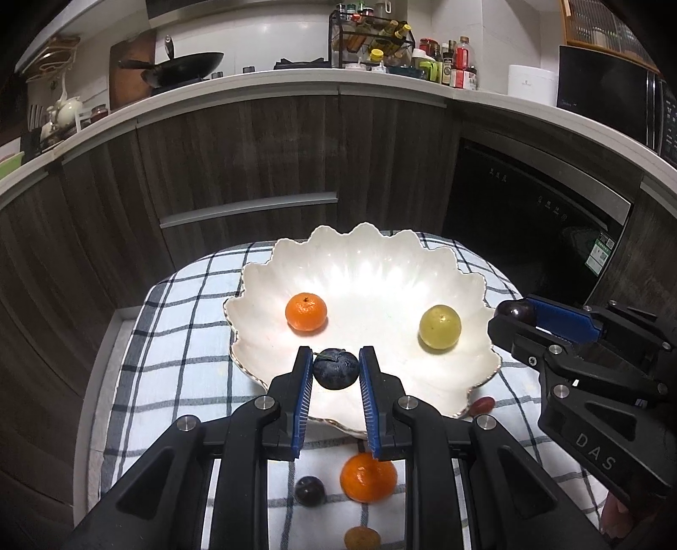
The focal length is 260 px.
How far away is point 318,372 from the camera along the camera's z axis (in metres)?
0.113

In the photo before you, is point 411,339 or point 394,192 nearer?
point 411,339

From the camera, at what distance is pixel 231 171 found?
2.137ft

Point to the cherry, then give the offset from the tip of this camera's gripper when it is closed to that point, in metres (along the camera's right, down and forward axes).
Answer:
(515, 310), offset (0.102, -0.022, -0.009)

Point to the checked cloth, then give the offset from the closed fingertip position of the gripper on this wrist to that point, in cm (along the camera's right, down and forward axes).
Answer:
[177,339], offset (-19.6, 2.9, 14.6)

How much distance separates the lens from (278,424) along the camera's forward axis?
69 millimetres

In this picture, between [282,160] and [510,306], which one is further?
[282,160]

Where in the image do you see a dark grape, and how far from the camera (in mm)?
(309, 489), 151 mm

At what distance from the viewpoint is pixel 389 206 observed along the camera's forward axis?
846 millimetres

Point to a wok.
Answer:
(186, 67)

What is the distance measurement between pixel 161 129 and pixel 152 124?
36 mm

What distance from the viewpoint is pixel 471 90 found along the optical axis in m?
0.507

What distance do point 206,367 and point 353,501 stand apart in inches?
8.02

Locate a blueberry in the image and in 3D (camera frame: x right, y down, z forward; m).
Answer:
(336, 369), at (0.000, 0.036, 0.112)

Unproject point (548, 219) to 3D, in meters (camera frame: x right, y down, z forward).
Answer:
(0.495, -0.161, 0.440)

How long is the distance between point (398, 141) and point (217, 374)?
77.5cm

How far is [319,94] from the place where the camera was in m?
0.561

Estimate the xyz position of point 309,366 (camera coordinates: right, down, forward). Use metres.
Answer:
(-0.011, 0.033, 0.108)

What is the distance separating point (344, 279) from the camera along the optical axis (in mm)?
354

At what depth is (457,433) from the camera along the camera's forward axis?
0.062 metres

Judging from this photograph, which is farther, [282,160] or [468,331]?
[282,160]

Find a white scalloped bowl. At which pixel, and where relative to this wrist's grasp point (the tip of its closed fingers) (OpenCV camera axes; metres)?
(367, 271), offset (0.044, -0.058, 0.227)

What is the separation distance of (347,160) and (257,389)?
684mm
